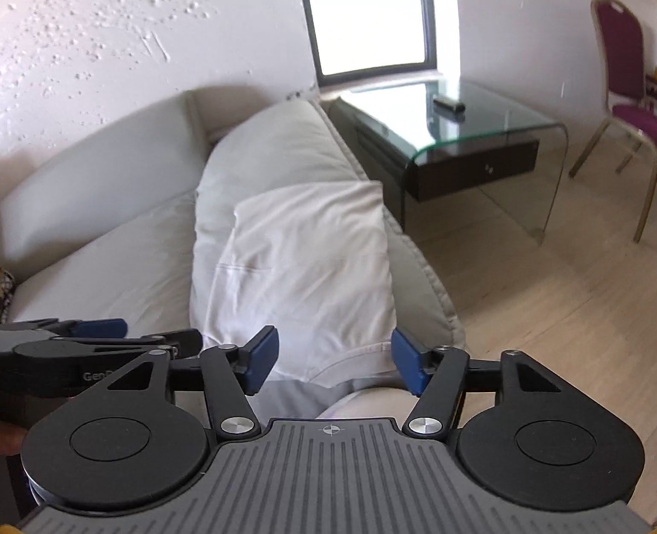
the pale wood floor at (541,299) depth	79 cm.
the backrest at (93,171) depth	62 cm.
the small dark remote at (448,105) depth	77 cm.
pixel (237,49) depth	67 cm.
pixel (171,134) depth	65 cm.
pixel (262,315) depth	28 cm.
